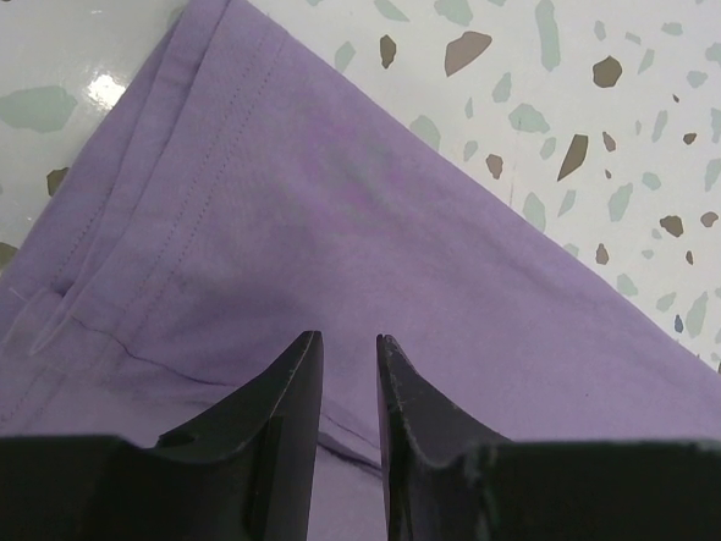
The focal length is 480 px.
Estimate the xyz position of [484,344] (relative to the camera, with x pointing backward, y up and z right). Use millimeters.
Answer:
(-217, -34, 57)

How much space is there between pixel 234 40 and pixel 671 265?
24.5 centimetres

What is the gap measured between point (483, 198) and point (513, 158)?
0.027 metres

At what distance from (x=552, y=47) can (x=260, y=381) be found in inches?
7.88

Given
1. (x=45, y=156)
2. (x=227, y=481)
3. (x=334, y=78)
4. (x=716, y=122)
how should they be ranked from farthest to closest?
1. (x=716, y=122)
2. (x=334, y=78)
3. (x=45, y=156)
4. (x=227, y=481)

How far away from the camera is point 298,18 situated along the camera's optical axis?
0.574 ft

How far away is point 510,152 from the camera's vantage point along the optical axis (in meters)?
0.212

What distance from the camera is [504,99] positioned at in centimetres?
20.8

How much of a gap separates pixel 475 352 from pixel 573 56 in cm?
14.6

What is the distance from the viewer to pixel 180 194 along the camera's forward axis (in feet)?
0.550

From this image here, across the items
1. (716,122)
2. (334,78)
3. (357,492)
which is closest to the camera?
(334,78)

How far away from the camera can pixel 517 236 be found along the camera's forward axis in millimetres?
214

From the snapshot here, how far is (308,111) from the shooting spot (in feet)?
0.581

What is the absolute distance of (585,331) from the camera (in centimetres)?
23.3

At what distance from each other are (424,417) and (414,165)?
0.131 meters

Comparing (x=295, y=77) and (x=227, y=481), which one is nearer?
(x=227, y=481)

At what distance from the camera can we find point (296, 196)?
18.2 cm

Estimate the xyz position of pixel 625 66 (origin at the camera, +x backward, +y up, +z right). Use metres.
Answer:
(-0.229, 0.101, 0.131)

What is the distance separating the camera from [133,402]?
0.555ft

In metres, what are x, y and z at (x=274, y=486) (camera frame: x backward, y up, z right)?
(-0.081, -0.037, -0.015)

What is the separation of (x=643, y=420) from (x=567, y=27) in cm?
20.7

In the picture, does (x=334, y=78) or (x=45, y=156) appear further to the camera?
(x=334, y=78)

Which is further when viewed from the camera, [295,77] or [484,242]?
[484,242]
